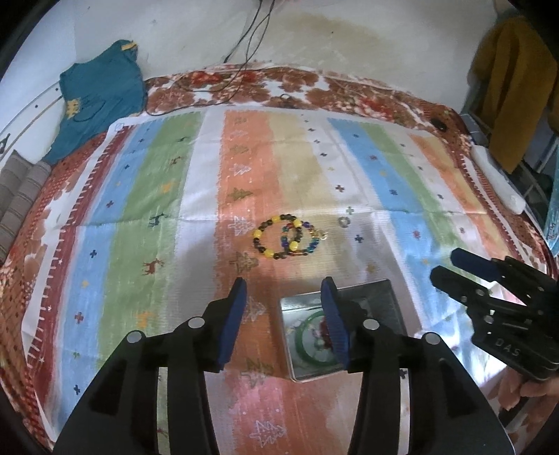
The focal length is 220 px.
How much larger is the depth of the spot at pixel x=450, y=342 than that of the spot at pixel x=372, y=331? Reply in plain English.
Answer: Measured from the camera, the spot at pixel x=450, y=342 sits behind the spot at pixel x=372, y=331 by 17.4 cm.
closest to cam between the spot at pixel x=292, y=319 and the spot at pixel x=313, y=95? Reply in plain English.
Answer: When the spot at pixel x=292, y=319 and the spot at pixel x=313, y=95 are compared by distance to the camera, the closer is the spot at pixel x=292, y=319.
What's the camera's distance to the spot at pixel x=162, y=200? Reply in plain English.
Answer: From the lens, the spot at pixel x=162, y=200 is about 33.7 cm away.
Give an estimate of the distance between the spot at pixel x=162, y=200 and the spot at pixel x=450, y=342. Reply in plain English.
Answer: The segment joining the spot at pixel x=162, y=200 and the spot at pixel x=450, y=342 has a length of 56.5 cm.
